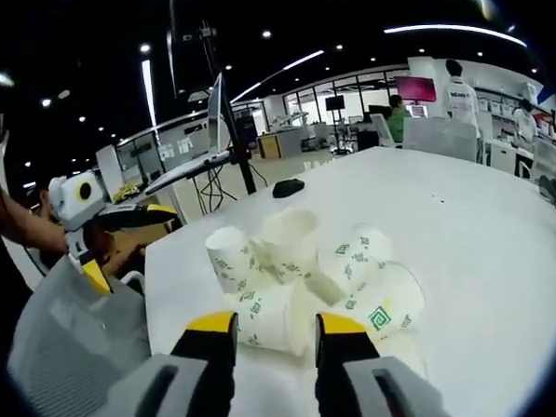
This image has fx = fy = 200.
1. I'd like the distance from the camera to the spot at (244, 323).
(1) 6.0 inches
(2) 10.8 inches
(1)
2. From the camera's point of view, is the spot at (398, 105) or the spot at (386, 89) farther away?
(1) the spot at (398, 105)
(2) the spot at (386, 89)
(2)
3. please estimate depth for the spot at (283, 138)
(1) 40.3 inches
(2) 185.6 inches
(3) 67.0 inches
(4) 111.5 inches
(2)
4. Which is closest to the camera between the spot at (347, 175) and the spot at (172, 238)?
(1) the spot at (172, 238)
(2) the spot at (347, 175)
(1)
5. From where this photo was taken, how far away is the spot at (135, 313)?
(1) 8.9 inches
(2) 4.7 inches
(1)
6. How much is the distance from the spot at (398, 105) to the spot at (244, 323)?
(1) 103.7 inches
(2) 209.5 inches
(3) 297.7 inches
(4) 147.4 inches
(1)
